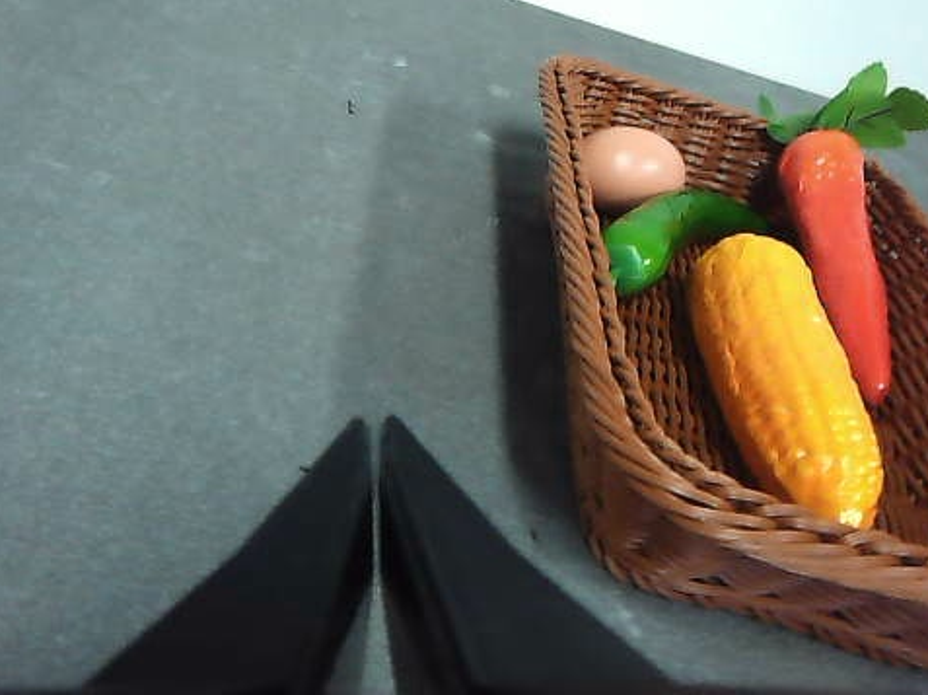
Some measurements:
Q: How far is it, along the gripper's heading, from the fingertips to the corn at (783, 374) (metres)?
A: 0.157 metres
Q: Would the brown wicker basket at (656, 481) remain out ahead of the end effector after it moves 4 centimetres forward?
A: yep
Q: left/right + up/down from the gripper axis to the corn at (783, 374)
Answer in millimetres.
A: right: 135 millimetres and down: 79 millimetres
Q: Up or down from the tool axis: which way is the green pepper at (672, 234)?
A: down
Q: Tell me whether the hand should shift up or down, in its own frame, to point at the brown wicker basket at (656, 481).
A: down
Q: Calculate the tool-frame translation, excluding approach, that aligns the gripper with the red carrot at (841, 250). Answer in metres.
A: right: 0.209 metres and down: 0.078 metres
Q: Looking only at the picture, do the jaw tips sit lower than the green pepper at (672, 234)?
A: yep
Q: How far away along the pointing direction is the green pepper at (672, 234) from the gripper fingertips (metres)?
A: 0.253 metres
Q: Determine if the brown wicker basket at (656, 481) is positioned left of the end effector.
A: nope
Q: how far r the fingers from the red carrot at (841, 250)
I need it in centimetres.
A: 34.8 centimetres
